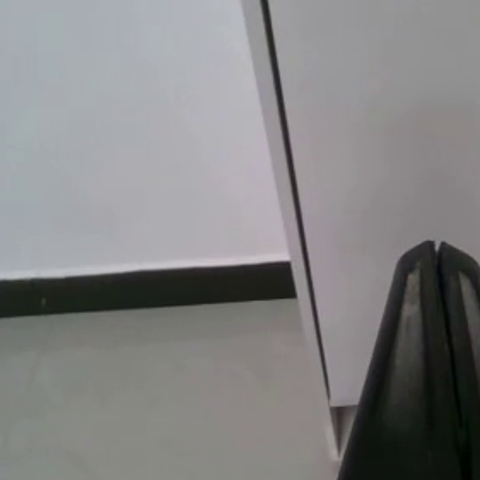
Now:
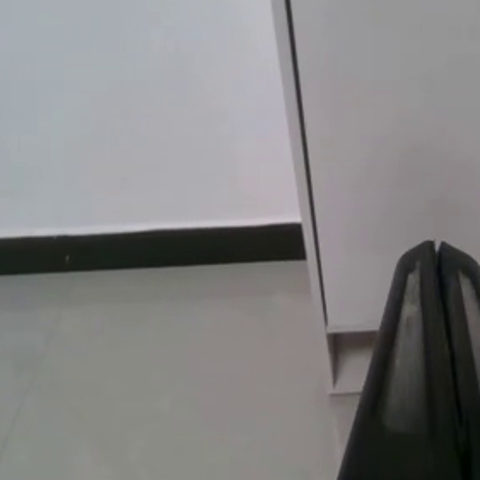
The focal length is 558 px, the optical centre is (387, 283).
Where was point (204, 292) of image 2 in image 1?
[193, 339]
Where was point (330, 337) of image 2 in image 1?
[333, 408]
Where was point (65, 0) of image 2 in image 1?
[20, 25]
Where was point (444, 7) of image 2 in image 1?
[468, 55]
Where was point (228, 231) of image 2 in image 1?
[218, 271]
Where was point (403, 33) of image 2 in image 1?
[415, 87]
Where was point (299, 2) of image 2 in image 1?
[279, 53]
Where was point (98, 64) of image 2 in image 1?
[63, 95]
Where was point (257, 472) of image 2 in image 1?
out of view
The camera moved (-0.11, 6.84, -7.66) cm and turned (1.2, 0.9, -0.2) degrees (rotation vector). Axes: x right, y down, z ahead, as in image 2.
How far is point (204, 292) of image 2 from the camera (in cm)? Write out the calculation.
Same point in image 1: (193, 339)
Lens distortion: small
With the camera's turn undone = (193, 339) rotated by (-1.2, -0.9, 0.2) degrees = (182, 350)
Shift in y = 350 − 292 = 58 px
Pixels from centre = 350 − 283 = 67 px
Depth = (focal length × move down − pixels from centre × move ahead) / shift = (558 × 6.84 − 67 × (-7.66)) / 58 = (3816.72 − (-513.22)) / 58 = 4329.94 / 58 = 74.7 cm
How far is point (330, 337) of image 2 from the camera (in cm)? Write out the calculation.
Same point in image 1: (333, 408)
Lens distortion: small
With the camera's turn undone = (333, 408) rotated by (-1.2, -0.9, 0.2) degrees = (323, 420)
Shift in y = 420 − 337 = 83 px
Pixels from centre = 420 − 283 = 137 px
Depth = (focal length × move down − pixels from centre × move ahead) / shift = (558 × 6.84 − 137 × (-7.66)) / 83 = (3816.72 − (-1049.42)) / 83 = 4866.14 / 83 = 58.6 cm
